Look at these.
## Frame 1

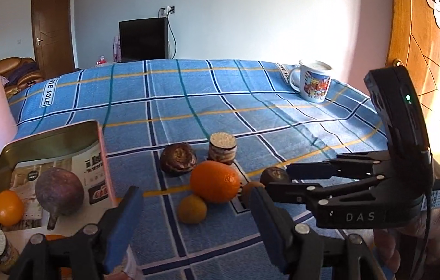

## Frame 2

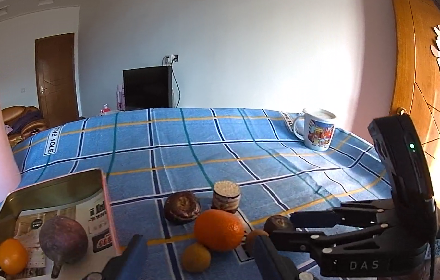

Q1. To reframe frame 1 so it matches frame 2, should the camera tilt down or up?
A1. up

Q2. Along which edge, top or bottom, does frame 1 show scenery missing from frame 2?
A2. bottom

